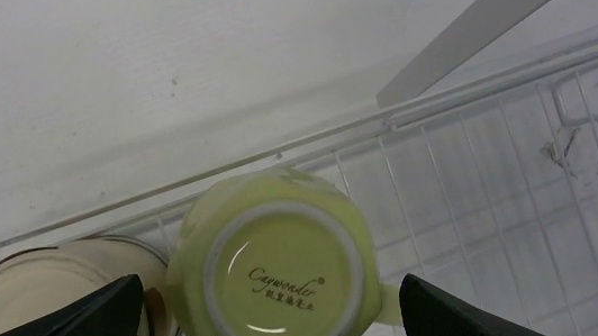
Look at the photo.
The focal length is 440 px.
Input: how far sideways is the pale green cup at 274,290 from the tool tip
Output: Right by 0.2 cm.
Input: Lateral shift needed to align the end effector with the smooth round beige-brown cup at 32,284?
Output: Left by 8.0 cm.
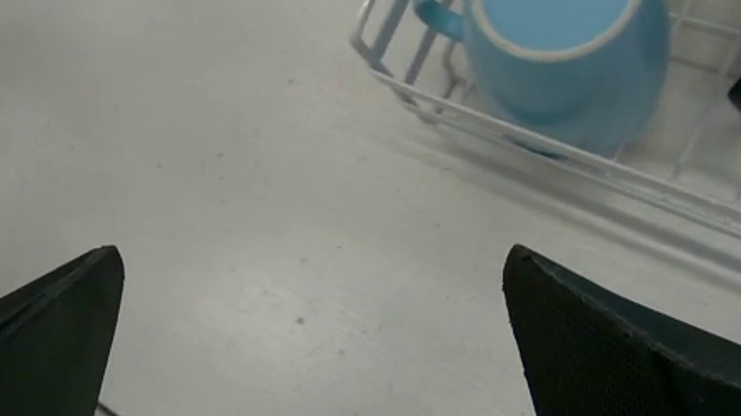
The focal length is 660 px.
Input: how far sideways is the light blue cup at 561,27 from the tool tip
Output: Right by 8.4 cm.
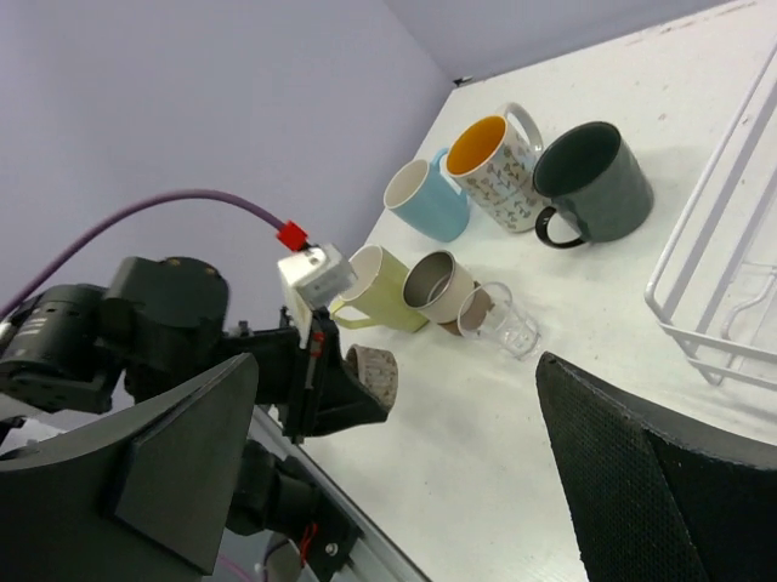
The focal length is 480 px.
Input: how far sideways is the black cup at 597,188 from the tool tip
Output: Right by 18.0 cm.
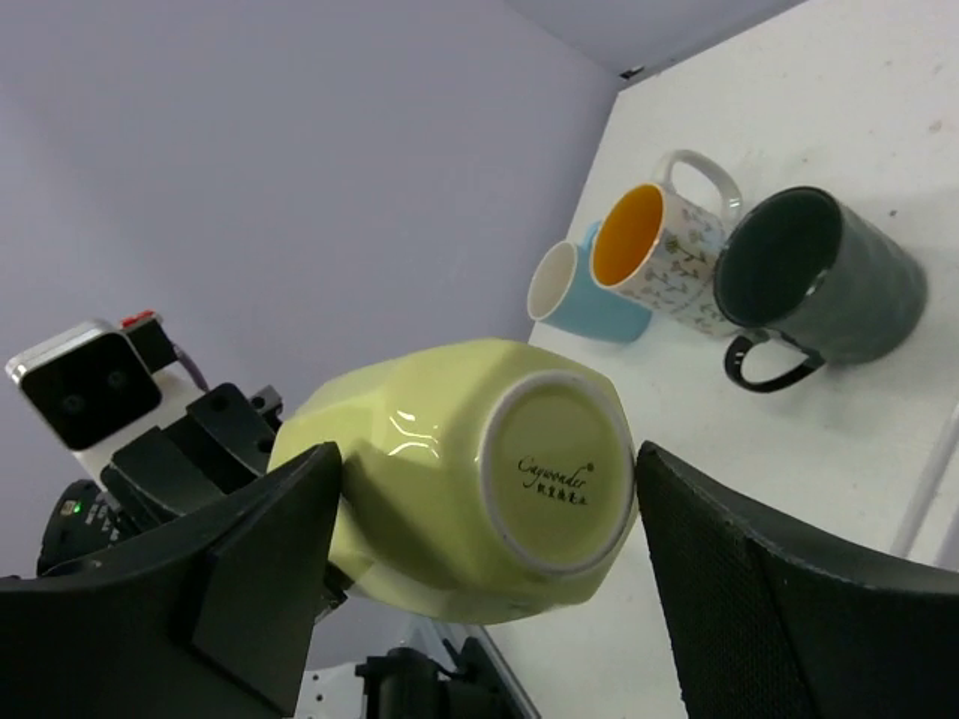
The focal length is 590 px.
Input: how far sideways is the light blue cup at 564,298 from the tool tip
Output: Right by 6.7 cm.
